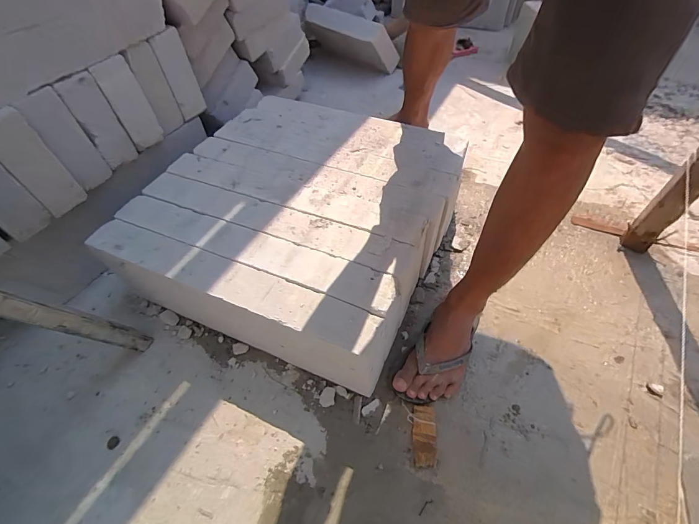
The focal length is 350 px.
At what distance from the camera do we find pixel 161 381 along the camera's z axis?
0.684 meters

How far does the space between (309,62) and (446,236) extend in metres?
0.934

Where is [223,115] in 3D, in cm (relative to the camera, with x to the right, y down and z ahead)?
(-36.5, -42.6, 101.0)

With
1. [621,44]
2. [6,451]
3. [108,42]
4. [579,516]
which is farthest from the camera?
[108,42]

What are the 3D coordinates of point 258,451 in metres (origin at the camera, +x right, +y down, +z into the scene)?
(-0.158, 0.327, 0.603)

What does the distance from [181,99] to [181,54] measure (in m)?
0.099

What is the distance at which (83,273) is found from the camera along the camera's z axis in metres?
0.782

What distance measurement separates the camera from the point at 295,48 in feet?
3.779

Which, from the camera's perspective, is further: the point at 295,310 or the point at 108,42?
the point at 108,42

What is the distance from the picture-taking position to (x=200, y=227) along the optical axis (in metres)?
0.671

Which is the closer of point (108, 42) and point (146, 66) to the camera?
point (108, 42)

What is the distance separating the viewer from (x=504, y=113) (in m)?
1.212

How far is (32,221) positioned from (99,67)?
12.65 inches

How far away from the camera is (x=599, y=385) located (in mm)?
656

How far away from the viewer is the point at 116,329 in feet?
2.085

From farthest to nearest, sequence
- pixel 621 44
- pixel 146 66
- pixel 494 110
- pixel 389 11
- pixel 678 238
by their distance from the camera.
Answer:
pixel 389 11, pixel 494 110, pixel 678 238, pixel 146 66, pixel 621 44

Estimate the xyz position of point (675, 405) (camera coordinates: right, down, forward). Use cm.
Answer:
(58.2, 25.6, 62.4)

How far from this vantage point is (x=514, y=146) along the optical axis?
109.7cm

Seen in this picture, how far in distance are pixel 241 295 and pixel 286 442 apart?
0.892 ft

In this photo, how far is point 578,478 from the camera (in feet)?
1.850

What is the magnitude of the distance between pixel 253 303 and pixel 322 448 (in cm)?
28.1

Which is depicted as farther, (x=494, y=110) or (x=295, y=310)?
(x=494, y=110)

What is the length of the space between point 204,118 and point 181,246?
18.67 inches
